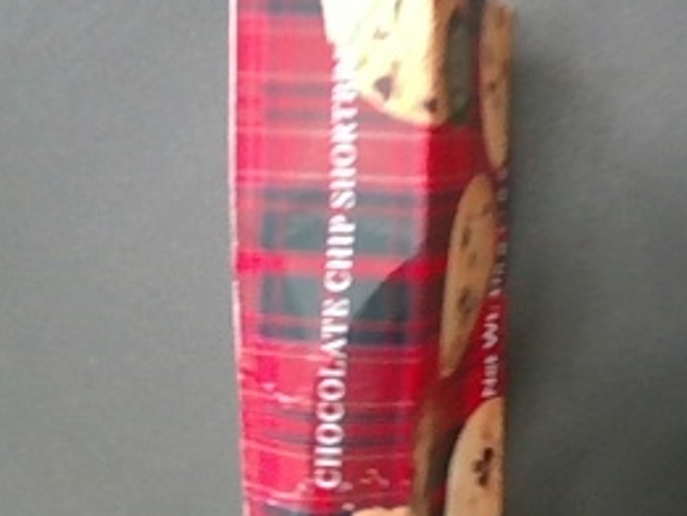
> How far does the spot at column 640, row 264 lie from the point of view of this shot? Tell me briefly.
11 inches or so.
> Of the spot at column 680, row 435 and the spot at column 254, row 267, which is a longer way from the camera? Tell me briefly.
The spot at column 680, row 435.
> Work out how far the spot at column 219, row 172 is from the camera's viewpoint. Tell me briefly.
12 inches or so.
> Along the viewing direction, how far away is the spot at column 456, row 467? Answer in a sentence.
It's 10 inches away.
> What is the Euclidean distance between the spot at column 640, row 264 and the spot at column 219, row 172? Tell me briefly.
About 5 inches apart.
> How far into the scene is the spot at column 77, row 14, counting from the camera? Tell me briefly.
Approximately 13 inches.
